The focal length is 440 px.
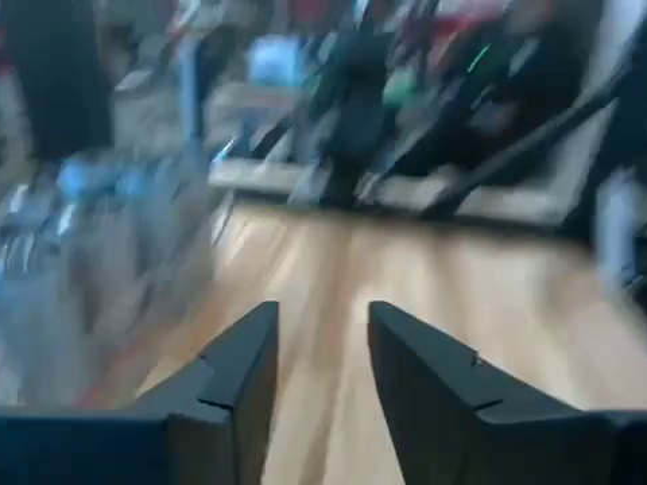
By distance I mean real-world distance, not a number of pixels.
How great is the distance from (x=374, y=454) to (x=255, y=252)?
33.6 cm

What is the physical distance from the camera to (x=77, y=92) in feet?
7.595

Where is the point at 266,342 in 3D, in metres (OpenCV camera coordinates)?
(-0.011, 0.018, 0.080)

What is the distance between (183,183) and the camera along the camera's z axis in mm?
416

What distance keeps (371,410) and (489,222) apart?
1.435 ft

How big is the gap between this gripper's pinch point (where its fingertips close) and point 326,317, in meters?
0.383

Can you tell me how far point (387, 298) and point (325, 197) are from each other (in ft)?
0.859

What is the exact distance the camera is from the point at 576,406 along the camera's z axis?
40.3 centimetres

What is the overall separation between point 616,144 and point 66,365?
2.265ft

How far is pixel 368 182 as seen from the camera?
743 millimetres

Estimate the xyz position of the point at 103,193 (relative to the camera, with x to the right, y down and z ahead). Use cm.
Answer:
(-18.7, -4.2, 35.7)

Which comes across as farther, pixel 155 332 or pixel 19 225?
pixel 155 332

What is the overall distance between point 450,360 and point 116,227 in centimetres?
29.3

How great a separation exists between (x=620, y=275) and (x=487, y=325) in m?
0.233

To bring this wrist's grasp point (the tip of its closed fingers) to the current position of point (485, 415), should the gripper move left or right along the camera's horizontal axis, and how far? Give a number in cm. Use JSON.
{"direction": "right", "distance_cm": 2.0}

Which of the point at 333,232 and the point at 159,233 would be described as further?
the point at 333,232

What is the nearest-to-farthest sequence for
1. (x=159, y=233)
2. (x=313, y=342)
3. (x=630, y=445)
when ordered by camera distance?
(x=630, y=445) < (x=159, y=233) < (x=313, y=342)

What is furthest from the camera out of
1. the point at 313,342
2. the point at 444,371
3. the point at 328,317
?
the point at 328,317

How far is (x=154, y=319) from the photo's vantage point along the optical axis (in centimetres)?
38.0

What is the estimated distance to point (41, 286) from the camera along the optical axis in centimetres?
24.2

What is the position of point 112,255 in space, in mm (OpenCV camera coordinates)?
(-155, 9, 308)

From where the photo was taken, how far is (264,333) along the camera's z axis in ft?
0.273

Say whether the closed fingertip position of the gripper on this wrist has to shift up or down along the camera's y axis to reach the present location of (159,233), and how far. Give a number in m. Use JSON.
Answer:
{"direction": "up", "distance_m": 0.028}

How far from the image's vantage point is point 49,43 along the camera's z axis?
7.124 ft

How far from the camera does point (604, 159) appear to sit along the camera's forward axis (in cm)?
62.5

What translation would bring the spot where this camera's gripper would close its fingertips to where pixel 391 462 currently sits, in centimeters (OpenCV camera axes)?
(5.0, 14.8, 22.4)

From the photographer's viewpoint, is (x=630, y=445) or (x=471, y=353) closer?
(x=630, y=445)
